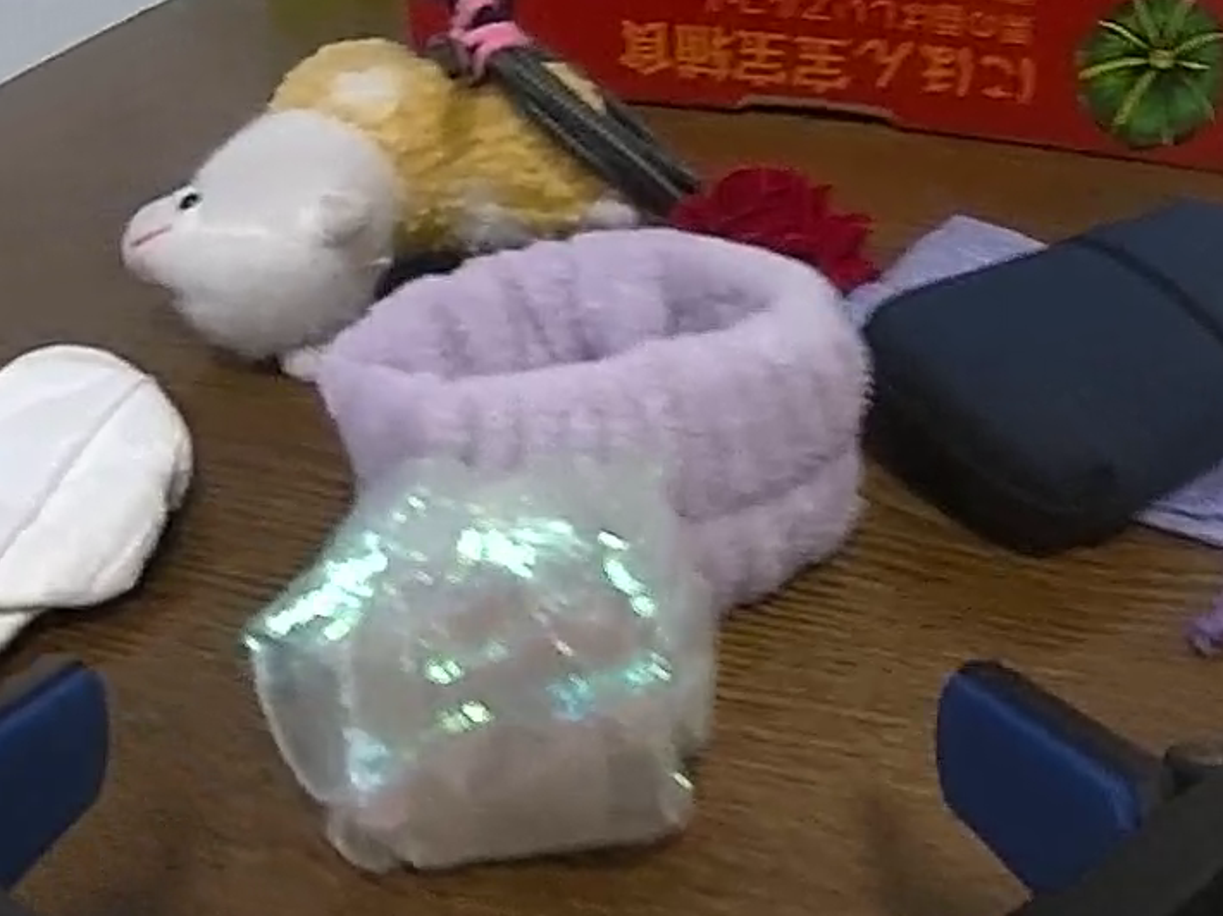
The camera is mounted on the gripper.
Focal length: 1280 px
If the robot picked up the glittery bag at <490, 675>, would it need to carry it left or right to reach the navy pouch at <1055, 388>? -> right
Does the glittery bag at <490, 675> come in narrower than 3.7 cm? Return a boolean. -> false
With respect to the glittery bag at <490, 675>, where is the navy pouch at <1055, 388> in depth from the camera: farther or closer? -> farther
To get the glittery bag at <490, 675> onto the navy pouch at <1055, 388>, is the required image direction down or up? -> up
